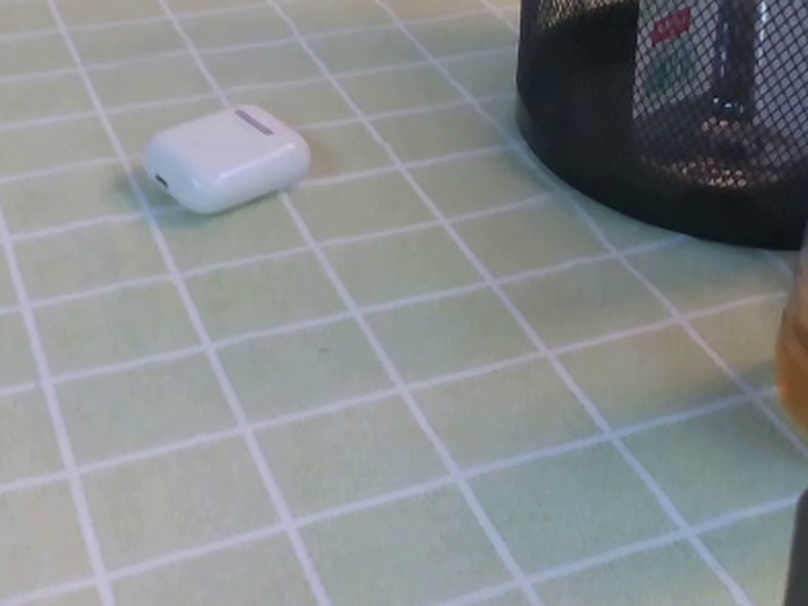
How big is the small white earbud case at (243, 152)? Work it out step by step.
Actual size ≈ 5.4 cm
Endpoints: (156, 182), (298, 135)
Size in pixels = √((298 − 156)² + (182 − 135)²) = 150 px
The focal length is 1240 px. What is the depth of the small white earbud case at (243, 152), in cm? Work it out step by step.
Depth = focal length × actual size / size in pixels = 1240 × 5.4 / 150 = 44.6 cm
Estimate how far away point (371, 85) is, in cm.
52.8
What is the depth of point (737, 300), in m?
0.411
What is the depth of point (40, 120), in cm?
49.4
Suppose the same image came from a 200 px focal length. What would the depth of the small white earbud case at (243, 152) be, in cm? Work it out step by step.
Depth = focal length × actual size / size in pixels = 200 × 5.4 / 150 = 7.2 cm
